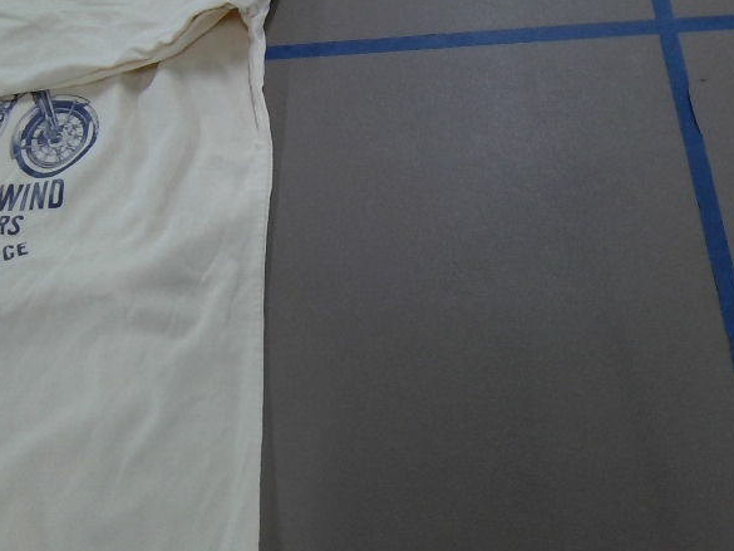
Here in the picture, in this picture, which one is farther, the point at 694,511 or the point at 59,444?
the point at 59,444

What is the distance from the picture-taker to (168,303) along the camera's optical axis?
286 mm

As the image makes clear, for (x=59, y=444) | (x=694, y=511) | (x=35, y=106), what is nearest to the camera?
(x=694, y=511)

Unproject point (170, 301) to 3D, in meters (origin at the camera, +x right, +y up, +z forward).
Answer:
(-0.098, -0.013, 0.287)

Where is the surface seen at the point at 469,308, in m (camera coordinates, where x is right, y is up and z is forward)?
(0.049, -0.015, 0.275)

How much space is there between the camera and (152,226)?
0.303m

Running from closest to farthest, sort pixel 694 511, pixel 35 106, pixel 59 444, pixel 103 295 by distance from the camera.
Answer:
pixel 694 511 → pixel 59 444 → pixel 103 295 → pixel 35 106

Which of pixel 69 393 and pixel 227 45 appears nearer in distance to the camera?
pixel 69 393

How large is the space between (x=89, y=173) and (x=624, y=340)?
0.935 feet

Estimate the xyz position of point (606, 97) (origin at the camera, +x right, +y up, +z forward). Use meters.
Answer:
(0.127, 0.095, 0.310)

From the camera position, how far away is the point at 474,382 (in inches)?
10.34

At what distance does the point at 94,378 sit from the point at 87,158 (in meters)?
0.123

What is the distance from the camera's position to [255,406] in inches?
10.47

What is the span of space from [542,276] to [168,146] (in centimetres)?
21.1

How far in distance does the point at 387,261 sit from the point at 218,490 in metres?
0.130

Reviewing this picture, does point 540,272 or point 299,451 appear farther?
point 540,272

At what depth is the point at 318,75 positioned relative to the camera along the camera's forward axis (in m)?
0.331

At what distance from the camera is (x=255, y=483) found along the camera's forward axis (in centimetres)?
25.4

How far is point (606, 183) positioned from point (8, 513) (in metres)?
0.321

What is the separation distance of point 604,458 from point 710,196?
140 millimetres

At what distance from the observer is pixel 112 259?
295 millimetres

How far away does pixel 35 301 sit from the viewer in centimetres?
29.0

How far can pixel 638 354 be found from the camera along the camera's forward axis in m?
0.261
